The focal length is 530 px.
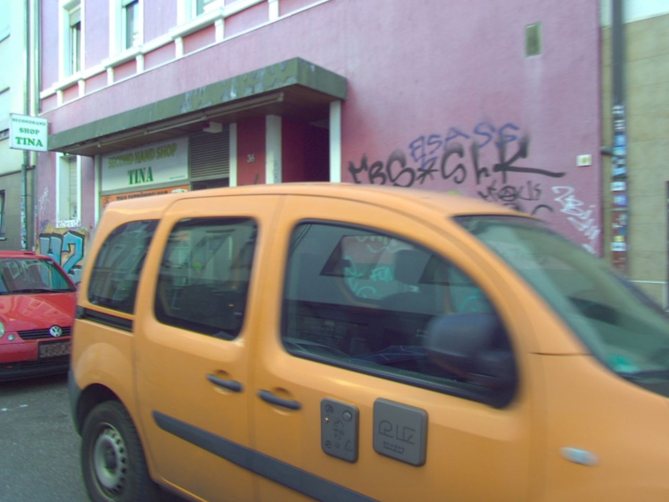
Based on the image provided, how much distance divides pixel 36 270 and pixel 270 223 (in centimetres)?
556

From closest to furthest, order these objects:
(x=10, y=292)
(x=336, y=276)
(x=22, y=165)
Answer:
(x=336, y=276)
(x=10, y=292)
(x=22, y=165)

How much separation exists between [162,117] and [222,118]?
3.12 feet

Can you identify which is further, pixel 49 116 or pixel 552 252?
pixel 49 116

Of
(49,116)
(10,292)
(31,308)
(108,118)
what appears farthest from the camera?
(49,116)

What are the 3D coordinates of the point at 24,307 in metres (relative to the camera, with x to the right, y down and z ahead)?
(-3.33, 0.59, 5.56)

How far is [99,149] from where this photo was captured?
1064 cm

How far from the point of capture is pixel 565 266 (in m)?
1.71

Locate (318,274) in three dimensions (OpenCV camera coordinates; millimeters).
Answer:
(-118, 169, 3873)

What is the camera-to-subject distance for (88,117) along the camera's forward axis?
451 inches

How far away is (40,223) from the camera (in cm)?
1307

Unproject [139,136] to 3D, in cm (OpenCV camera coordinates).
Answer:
(-348, -200, 926)

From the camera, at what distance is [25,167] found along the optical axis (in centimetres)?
1362

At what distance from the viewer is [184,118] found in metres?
7.78

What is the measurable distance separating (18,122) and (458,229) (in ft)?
43.7

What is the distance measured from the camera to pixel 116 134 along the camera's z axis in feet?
29.9

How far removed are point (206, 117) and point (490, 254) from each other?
6563 millimetres

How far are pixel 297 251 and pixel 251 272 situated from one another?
214 cm

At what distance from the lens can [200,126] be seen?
8.66 metres

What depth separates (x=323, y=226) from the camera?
86.1 inches

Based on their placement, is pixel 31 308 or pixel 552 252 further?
pixel 31 308

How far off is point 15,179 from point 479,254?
15.7m
